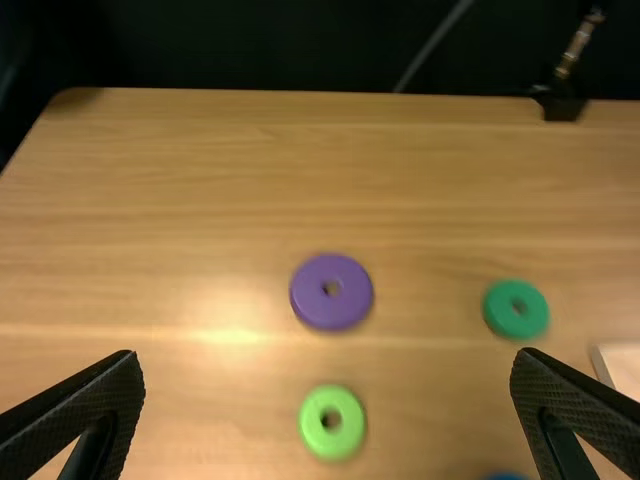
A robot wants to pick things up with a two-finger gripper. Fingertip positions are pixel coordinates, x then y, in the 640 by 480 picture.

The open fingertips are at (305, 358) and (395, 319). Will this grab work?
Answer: No

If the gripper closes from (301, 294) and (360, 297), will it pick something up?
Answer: No

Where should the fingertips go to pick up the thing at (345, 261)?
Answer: [[283, 293], [378, 297]]

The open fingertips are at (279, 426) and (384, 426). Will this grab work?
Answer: Yes

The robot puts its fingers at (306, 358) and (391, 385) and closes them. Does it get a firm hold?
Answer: No

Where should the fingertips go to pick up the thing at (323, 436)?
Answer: [[287, 414], [376, 432]]

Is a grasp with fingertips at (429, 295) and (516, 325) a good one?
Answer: No

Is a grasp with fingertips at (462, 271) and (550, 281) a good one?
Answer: No

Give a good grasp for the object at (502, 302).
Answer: [[479, 283], [547, 346]]

